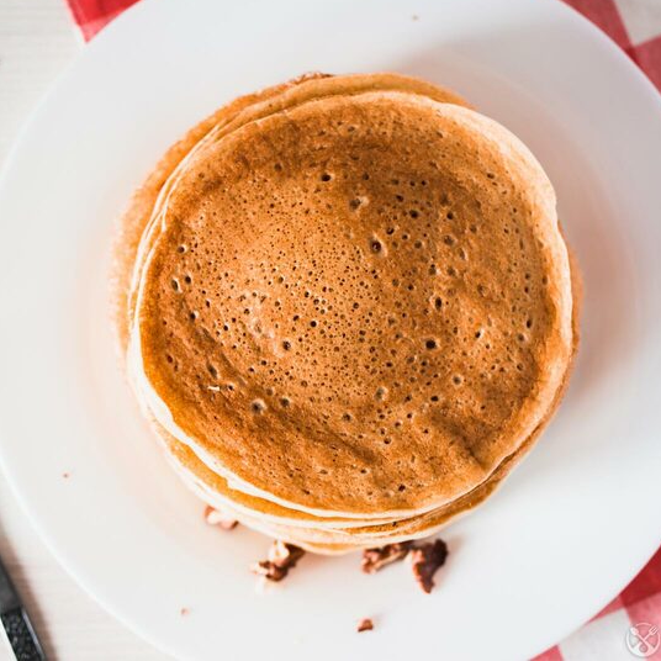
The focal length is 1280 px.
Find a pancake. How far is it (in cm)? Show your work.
Pixel: (347, 307)
Edges: (343, 78), (347, 548)
Size in the image = sqrt((347 - 343)^2 + (548 - 78)^2) = 470 px
True size: about 14.9 cm
Depth = focal length * true size / size in the image = 1280 * 14.9 / 470 = 40.6 cm
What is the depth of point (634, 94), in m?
0.450
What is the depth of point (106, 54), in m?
0.451
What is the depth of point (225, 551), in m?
0.457
